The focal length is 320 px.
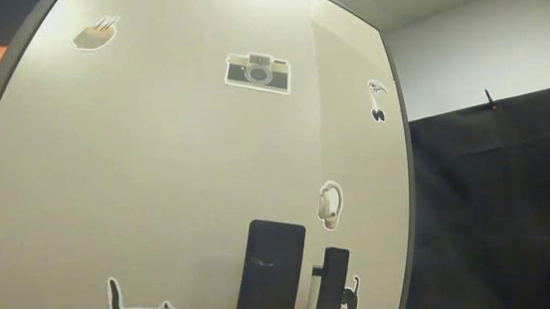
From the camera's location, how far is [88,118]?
0.209 metres

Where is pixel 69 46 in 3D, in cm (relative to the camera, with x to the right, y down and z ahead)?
(-16.9, -11.9, 22.4)

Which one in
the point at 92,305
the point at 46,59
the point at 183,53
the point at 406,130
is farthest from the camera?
the point at 406,130

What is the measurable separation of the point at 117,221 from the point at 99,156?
0.056 m

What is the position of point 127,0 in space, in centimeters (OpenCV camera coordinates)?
(-13.4, -19.1, 27.3)

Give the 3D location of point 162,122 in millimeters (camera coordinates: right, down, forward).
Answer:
(-85, -30, 235)

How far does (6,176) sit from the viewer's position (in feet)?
0.541

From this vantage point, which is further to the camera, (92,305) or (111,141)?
(111,141)

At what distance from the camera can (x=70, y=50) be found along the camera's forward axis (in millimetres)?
223

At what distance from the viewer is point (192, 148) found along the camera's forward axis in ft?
0.779

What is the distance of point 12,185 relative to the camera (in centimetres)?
16.5

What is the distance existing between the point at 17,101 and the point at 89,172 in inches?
3.71

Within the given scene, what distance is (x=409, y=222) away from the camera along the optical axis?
387 millimetres

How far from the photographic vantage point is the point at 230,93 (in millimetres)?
272

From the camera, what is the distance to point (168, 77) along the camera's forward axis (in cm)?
25.3

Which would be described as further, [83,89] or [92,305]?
[83,89]

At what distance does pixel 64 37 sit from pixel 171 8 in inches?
4.55

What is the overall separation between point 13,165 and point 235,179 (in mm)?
170

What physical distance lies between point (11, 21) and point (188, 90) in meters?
0.757

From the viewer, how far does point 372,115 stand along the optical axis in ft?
1.361

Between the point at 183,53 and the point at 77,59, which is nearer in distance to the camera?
the point at 77,59

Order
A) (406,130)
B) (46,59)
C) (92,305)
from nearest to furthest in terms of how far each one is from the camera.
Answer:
(92,305)
(46,59)
(406,130)

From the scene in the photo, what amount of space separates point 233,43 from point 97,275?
26.5 cm
